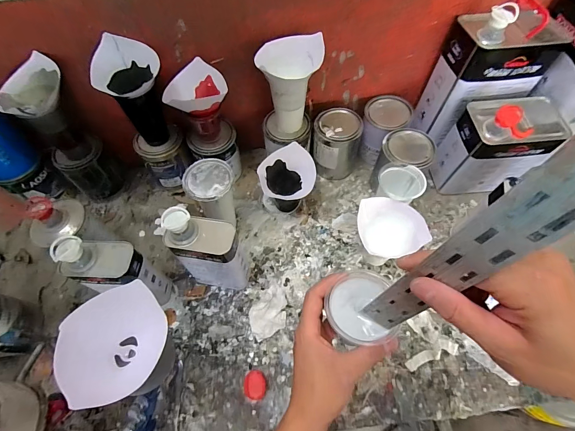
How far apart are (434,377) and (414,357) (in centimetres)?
4.4

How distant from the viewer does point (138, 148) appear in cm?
64.9

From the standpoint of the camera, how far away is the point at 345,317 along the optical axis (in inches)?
12.82

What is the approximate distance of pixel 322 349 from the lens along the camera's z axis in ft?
0.985

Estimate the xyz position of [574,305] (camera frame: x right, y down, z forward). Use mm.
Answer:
(158, 50, 175)

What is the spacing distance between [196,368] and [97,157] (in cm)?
49.7

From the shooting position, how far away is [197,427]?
0.519 meters

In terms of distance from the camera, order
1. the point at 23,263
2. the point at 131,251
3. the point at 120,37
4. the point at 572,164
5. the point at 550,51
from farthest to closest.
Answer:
the point at 23,263 → the point at 550,51 → the point at 120,37 → the point at 131,251 → the point at 572,164

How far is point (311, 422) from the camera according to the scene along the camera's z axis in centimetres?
27.5

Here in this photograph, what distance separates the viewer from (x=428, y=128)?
70.4 cm

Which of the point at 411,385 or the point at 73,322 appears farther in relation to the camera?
the point at 411,385

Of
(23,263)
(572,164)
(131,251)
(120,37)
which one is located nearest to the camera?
(572,164)

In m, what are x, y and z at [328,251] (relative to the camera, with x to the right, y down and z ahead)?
(0.088, 0.078, 0.666)

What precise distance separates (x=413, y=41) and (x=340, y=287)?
53.8 centimetres

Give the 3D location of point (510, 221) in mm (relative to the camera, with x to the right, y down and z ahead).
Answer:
(109, 3, 155)

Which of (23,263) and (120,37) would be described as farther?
(23,263)

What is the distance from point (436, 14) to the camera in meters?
0.565

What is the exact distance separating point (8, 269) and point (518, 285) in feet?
2.906

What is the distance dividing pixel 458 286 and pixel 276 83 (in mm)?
461

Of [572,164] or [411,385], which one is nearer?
[572,164]

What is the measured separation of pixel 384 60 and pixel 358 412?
0.672m

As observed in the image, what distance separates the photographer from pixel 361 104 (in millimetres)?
741

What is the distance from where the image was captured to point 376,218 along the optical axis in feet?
1.961
